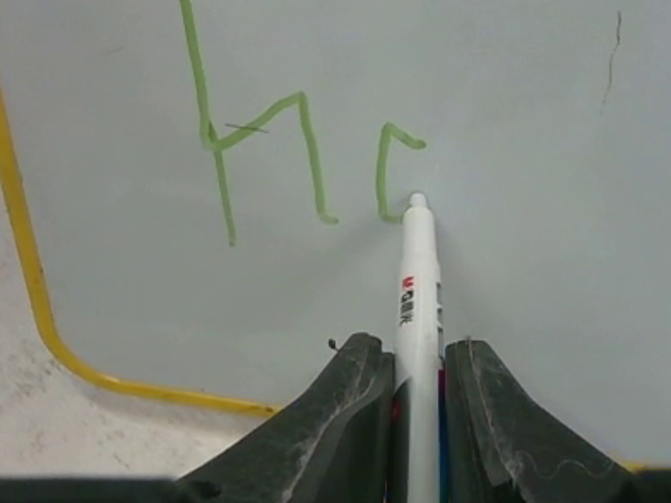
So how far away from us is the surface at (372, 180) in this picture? 19.6 cm
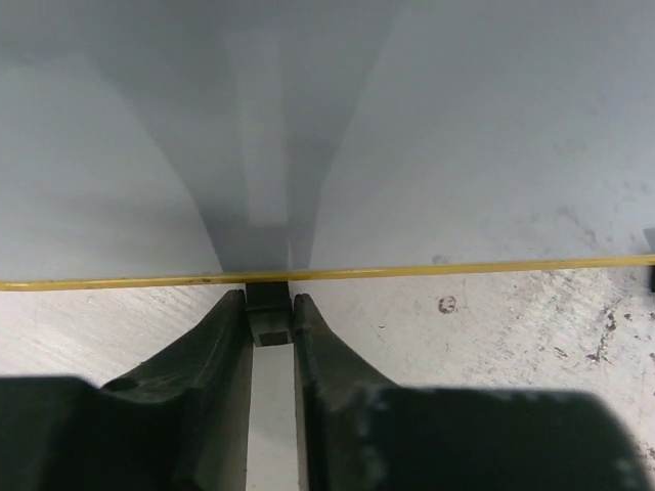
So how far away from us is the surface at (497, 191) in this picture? 15.8 cm
